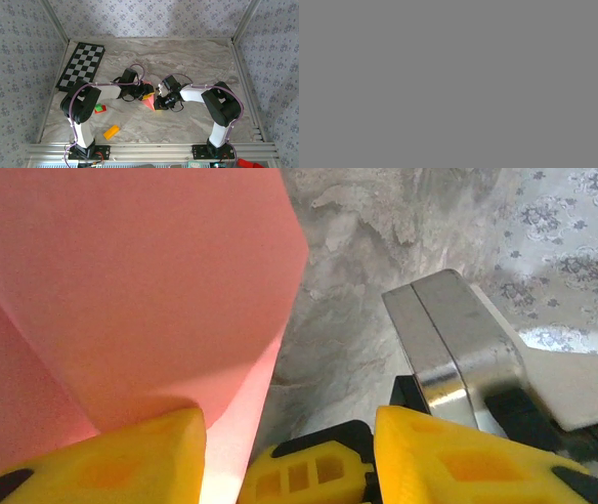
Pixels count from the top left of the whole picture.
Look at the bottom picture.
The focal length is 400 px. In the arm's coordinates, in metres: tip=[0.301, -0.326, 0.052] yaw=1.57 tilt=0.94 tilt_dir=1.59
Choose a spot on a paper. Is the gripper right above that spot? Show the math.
Paper: at (115, 227)
Where the gripper would land: (227, 396)
Error right in the picture: about -0.023 m
Error up in the picture: about 0.052 m
Picture right, in the arm's axes = (cos(yaw), sin(yaw)) = (cos(1.57), sin(1.57)) = (0.001, 1.000)
Picture up, in the arm's axes = (-sin(yaw), cos(yaw)) = (-1.000, 0.001)
Move = error right * picture right + error up * picture up = -0.023 * (0.001, 1.000) + 0.052 * (-1.000, 0.001) = (-0.052, -0.023) m
Goal = tip + move = (0.301, -0.326) + (-0.052, -0.023) = (0.249, -0.349) m
Distance to move = sqrt((-0.052)^2 + (-0.023)^2) = 0.057 m
Lined up (within 0.02 m)? 0.057 >= 0.02, so no
